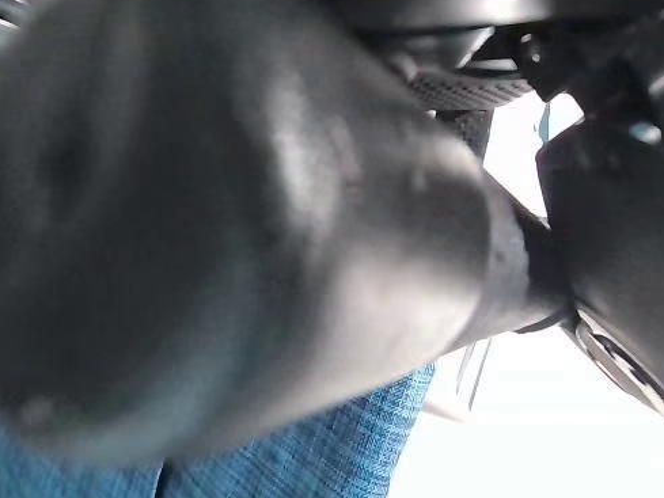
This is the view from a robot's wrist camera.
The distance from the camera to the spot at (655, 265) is 0.064 m.
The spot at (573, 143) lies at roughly 0.069 m from the camera.
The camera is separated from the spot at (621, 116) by 0.059 m.
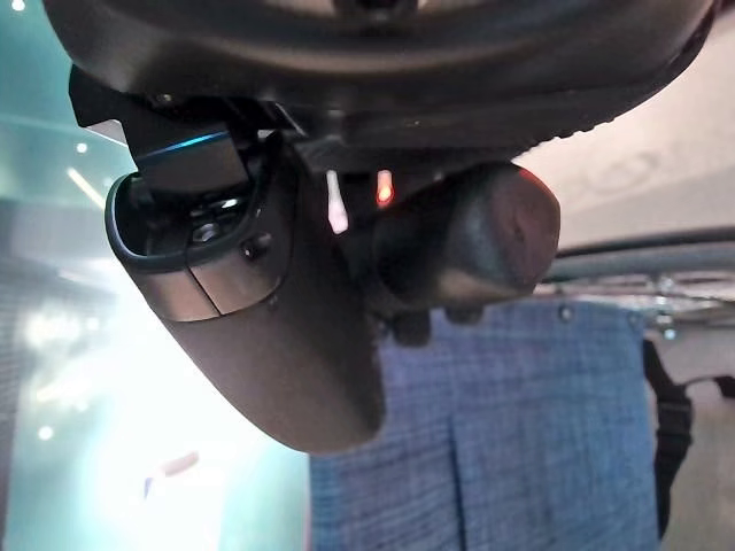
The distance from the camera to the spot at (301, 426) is 0.089 m.
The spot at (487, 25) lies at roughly 0.041 m from the camera.
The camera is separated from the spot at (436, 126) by 0.055 m.
